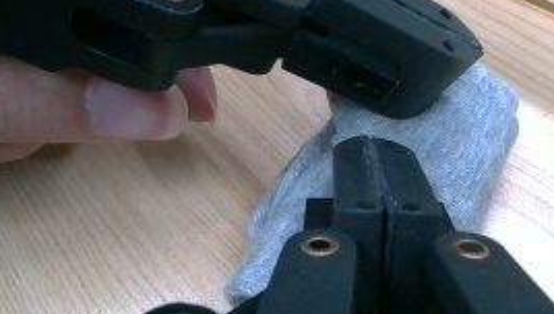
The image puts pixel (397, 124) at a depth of 3.7 inches.
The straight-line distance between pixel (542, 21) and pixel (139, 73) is 5.7 inches.
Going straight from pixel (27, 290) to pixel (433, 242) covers 4.8 inches.
